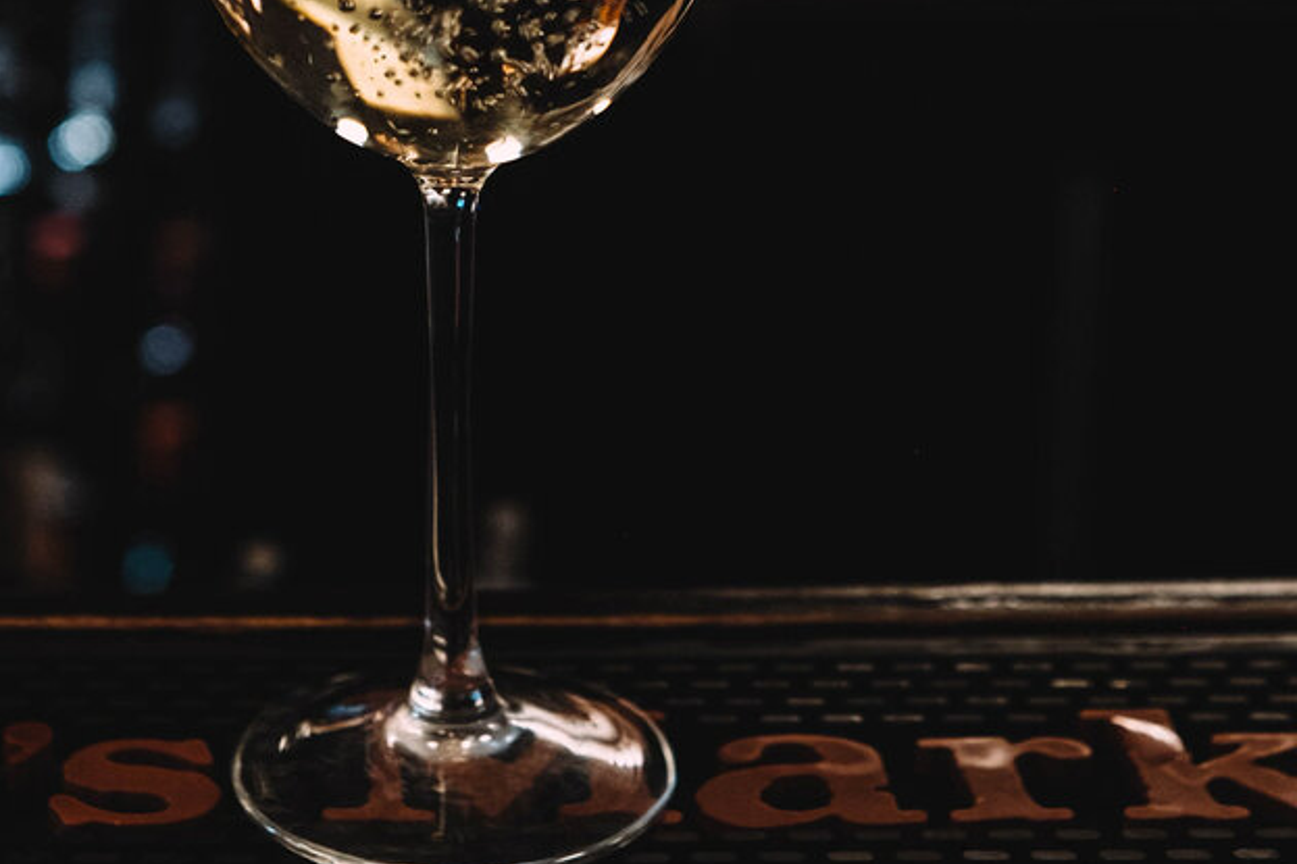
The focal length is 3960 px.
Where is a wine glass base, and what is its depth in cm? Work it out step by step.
Position in the image: (454, 781)
Endpoints: (234, 781), (673, 781)
Span in pixels = 673 - 234 = 439 px
Real span ≈ 6.5 cm
Distance from the camera = focal length · real span / span in pixels = 3960 · 6.5 / 439 = 58.6 cm
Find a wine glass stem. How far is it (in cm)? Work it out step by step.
Position in the image: (448, 473)
Endpoints: (454, 184), (454, 723)
Span in pixels = 723 - 184 = 539 px
Real span ≈ 8.2 cm
Distance from the camera = focal length · real span / span in pixels = 3960 · 8.2 / 539 = 60.2 cm
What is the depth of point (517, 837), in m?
0.570
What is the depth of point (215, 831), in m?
0.574
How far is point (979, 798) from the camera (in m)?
0.585
